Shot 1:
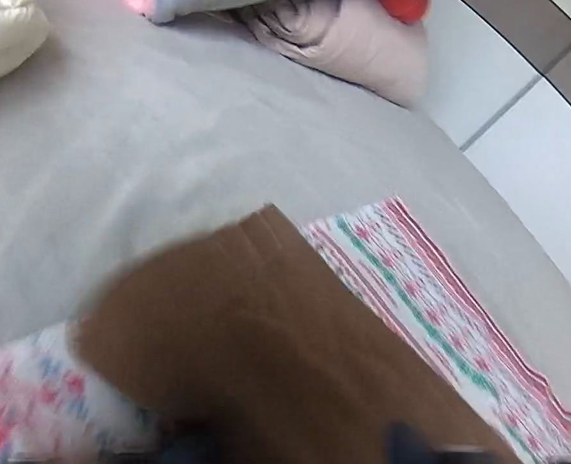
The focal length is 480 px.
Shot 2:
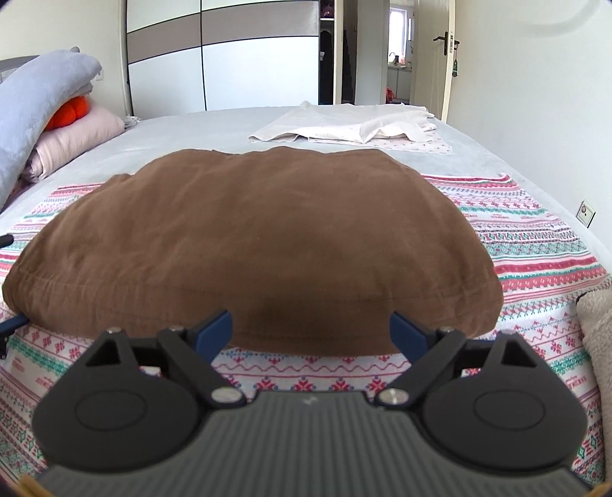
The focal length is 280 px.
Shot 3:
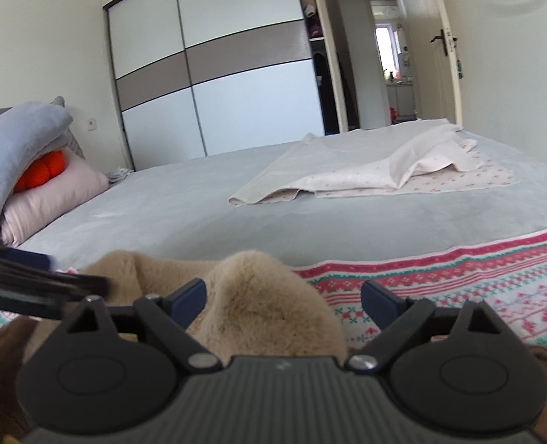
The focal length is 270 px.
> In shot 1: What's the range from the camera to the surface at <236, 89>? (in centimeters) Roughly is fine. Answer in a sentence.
The estimated depth of the surface at <236, 89> from the camera is 43 centimetres.
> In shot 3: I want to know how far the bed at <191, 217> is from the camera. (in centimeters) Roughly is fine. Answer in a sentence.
Seen from the camera, the bed at <191, 217> lies at a depth of 50 centimetres.
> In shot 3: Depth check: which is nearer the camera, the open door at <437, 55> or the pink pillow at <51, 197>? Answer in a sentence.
From the camera's viewpoint, the closer of the open door at <437, 55> and the pink pillow at <51, 197> is the pink pillow.
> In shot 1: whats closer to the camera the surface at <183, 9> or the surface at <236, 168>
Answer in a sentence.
Out of the surface at <183, 9> and the surface at <236, 168>, closest to the camera is the surface at <236, 168>.
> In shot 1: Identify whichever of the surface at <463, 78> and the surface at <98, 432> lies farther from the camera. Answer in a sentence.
Looking at the surface at <463, 78> and the surface at <98, 432>, the one further back is the surface at <463, 78>.
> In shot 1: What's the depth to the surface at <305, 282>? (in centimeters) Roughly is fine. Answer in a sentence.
The estimated depth of the surface at <305, 282> from the camera is 23 centimetres.
